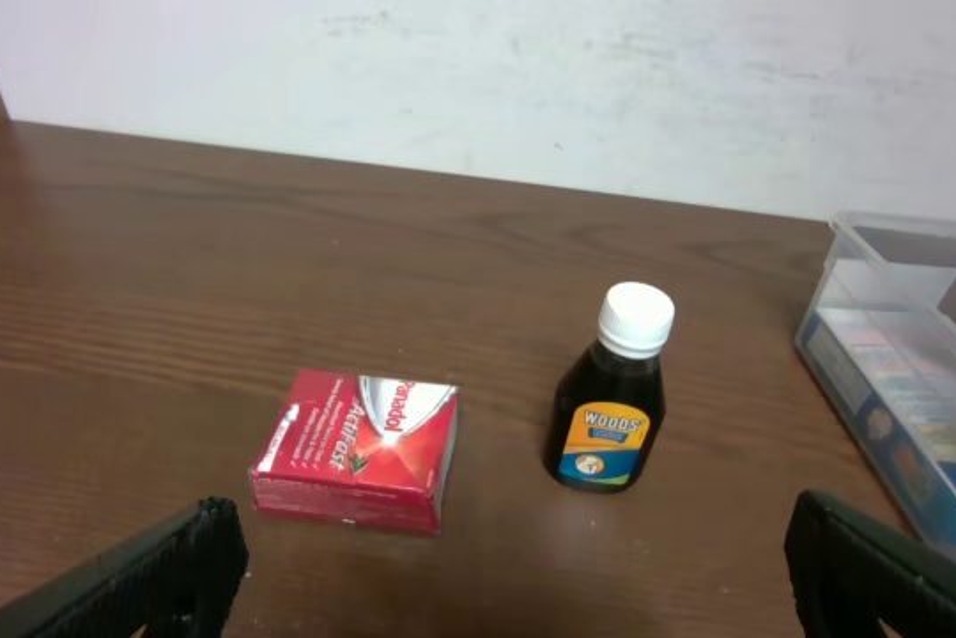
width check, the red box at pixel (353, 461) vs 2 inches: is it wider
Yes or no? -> yes
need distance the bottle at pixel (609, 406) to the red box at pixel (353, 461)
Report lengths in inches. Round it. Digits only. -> 5
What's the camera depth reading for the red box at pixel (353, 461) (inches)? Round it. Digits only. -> 10
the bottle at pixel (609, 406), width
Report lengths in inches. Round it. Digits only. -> 2
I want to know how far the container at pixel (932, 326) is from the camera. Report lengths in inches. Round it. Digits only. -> 11
